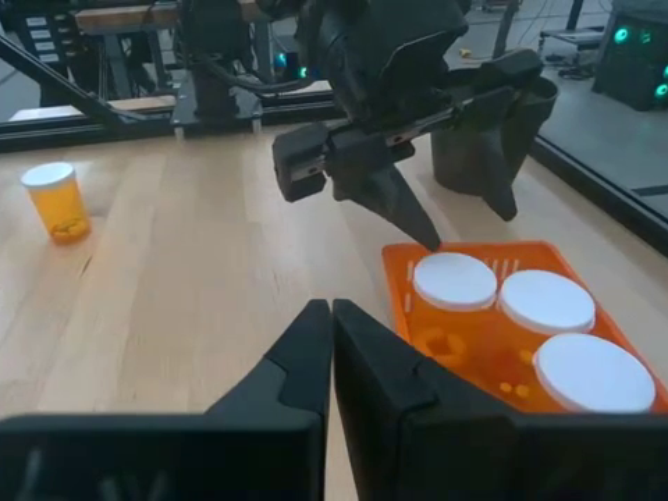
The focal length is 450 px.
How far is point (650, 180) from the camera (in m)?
2.141
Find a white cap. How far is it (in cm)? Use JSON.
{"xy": [593, 376], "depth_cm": 19.9}
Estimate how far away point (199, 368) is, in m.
0.297
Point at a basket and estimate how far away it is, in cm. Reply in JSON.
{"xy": [423, 322], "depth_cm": 26.9}
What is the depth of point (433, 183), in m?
0.479
